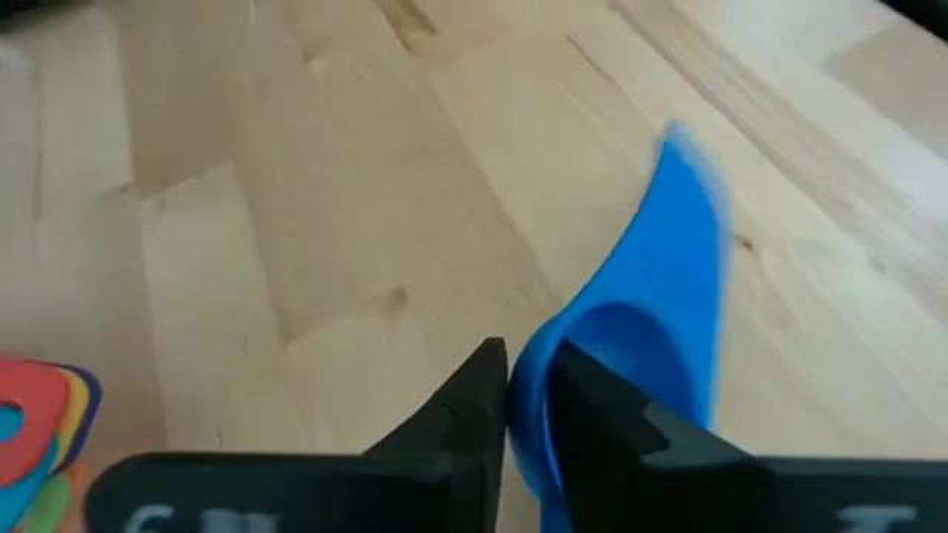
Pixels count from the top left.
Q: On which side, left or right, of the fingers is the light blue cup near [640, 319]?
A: right
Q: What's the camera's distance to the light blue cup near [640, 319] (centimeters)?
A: 11 cm
